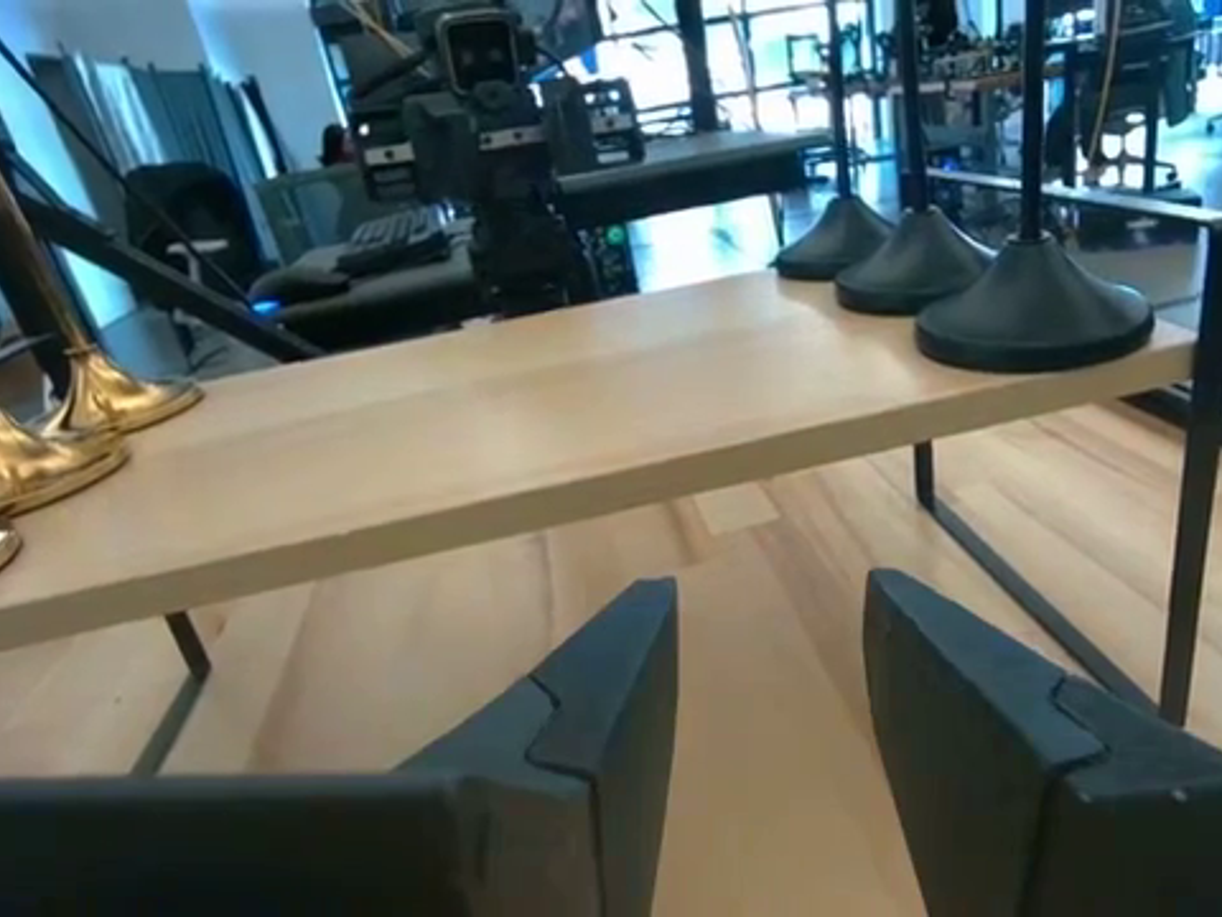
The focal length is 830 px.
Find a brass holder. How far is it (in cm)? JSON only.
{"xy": [115, 403], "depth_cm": 31.7}
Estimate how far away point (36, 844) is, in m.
0.04
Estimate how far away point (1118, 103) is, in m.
4.37
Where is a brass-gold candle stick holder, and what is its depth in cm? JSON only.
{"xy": [21, 469], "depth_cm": 25.5}
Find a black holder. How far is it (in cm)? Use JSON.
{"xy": [925, 266], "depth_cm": 29.9}
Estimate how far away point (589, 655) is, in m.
0.08
